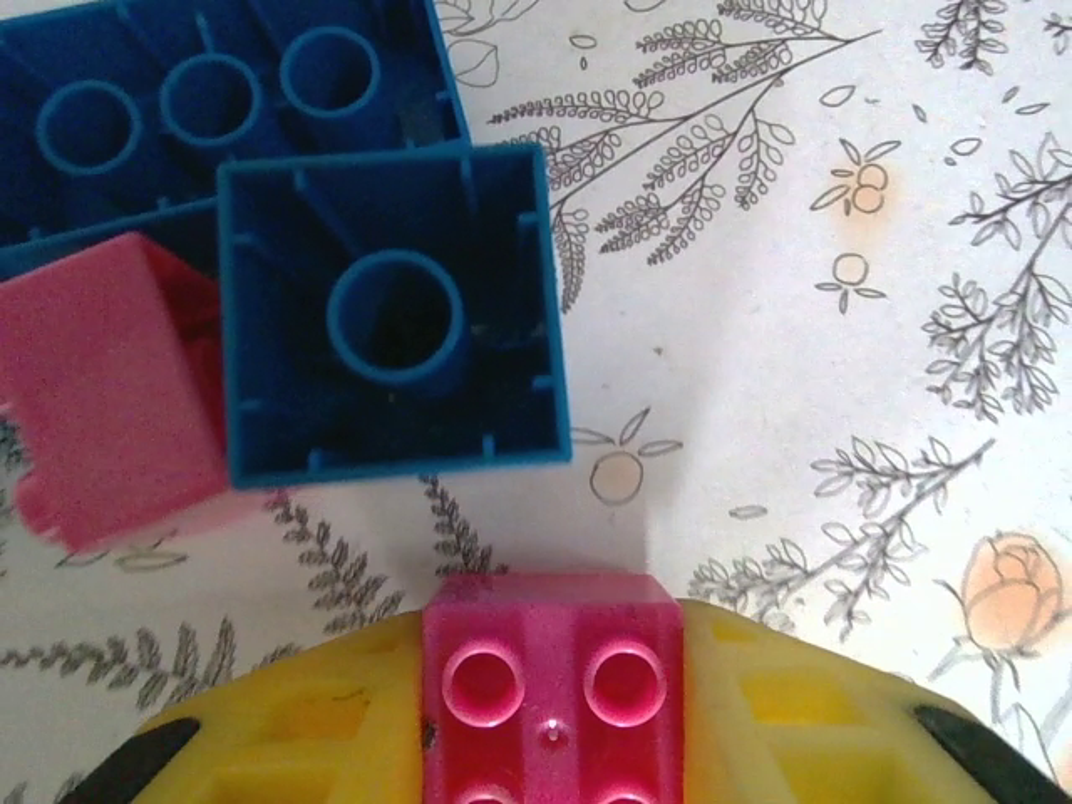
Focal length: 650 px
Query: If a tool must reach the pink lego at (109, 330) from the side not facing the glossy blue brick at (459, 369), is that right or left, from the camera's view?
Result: left
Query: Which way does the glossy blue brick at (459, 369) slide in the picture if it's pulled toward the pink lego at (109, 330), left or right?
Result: left
